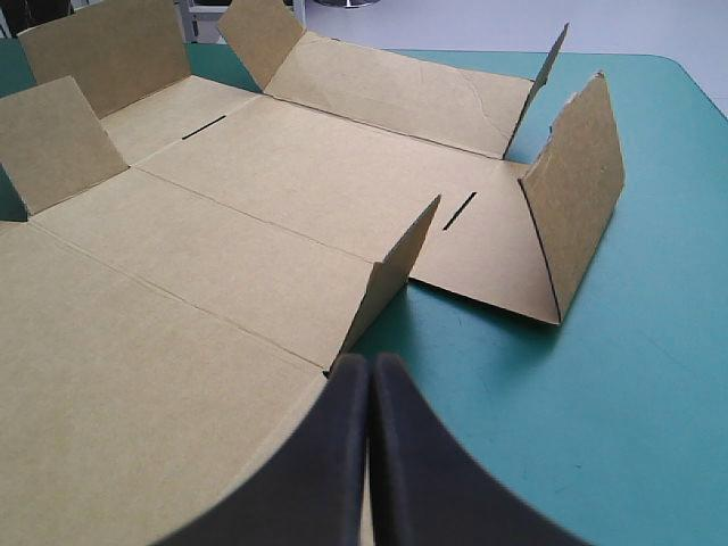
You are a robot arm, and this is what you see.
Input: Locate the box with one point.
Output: <250, 193>
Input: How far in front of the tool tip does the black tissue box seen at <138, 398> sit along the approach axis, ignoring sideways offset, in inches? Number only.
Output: not found
